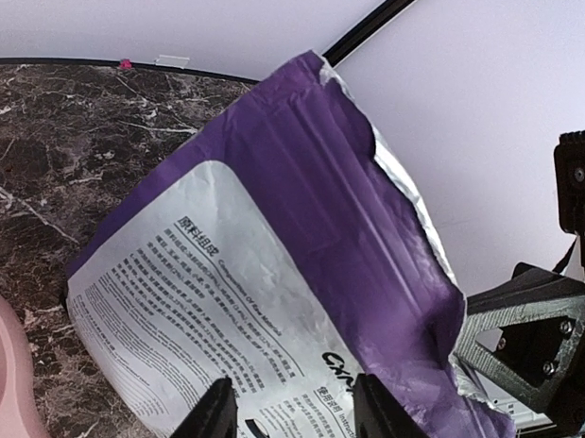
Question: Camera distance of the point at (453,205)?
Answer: 0.598 m

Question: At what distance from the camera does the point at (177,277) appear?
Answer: 0.128 m

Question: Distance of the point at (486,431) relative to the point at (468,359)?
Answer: 0.042 m

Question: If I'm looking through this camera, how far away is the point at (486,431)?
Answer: 0.108 m

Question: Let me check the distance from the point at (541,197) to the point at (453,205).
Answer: 0.183 m

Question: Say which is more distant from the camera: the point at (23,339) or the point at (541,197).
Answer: the point at (541,197)

